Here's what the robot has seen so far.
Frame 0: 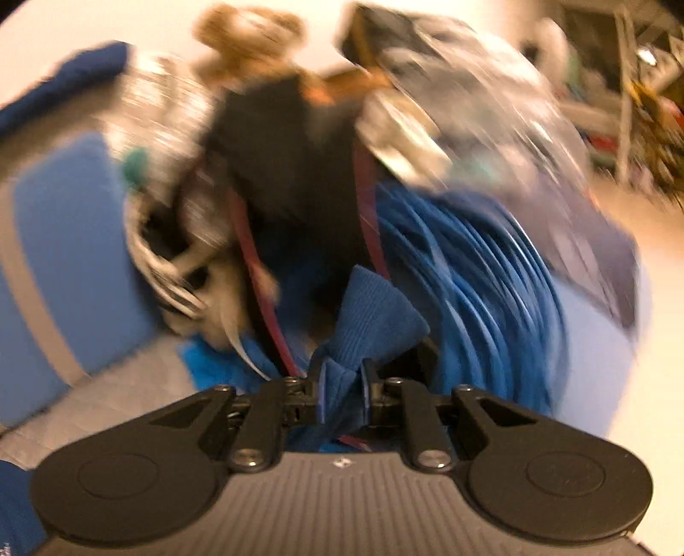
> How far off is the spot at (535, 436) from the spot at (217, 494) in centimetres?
6.7 cm
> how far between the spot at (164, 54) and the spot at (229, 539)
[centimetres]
56.6 cm
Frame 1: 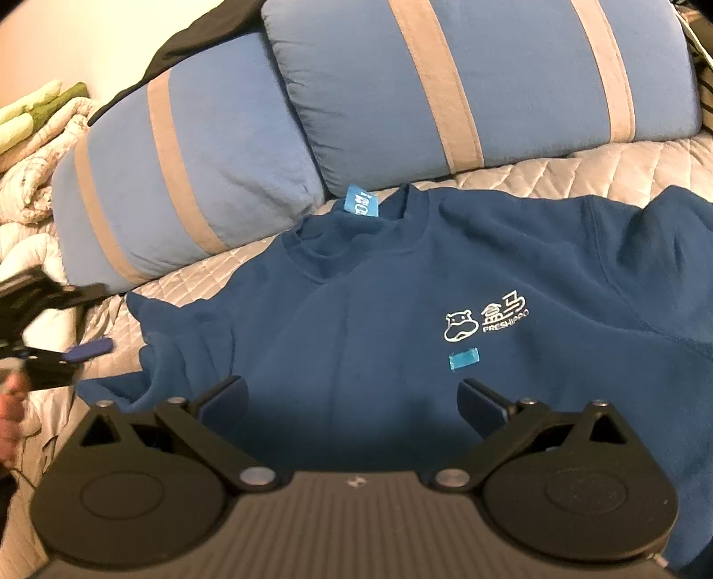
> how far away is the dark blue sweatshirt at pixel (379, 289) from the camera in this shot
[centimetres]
27.3 cm
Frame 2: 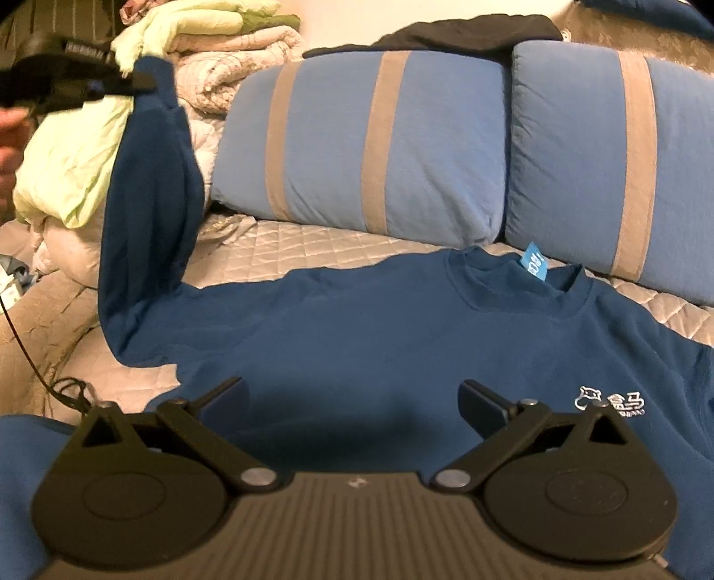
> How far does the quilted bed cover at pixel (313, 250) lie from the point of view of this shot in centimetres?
51.4 cm
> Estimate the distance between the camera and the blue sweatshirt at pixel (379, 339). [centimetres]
27.5 cm
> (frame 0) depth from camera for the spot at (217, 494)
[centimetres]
4.4 cm
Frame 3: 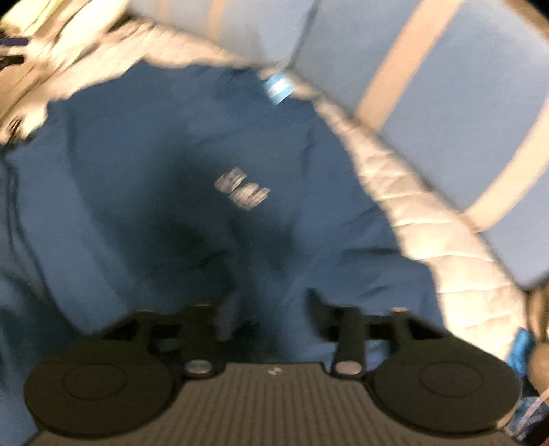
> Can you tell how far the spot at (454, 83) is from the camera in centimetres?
22.8 cm
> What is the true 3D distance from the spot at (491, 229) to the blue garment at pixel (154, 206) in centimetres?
43.9 cm
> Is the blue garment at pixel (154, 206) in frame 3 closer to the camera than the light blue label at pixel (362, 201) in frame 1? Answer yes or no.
Yes
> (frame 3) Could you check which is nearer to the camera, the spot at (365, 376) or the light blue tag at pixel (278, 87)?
The spot at (365, 376)
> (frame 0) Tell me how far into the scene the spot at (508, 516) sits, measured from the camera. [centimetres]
3.6 cm
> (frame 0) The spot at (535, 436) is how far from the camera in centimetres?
5.6 cm
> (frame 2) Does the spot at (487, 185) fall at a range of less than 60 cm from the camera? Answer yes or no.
Yes
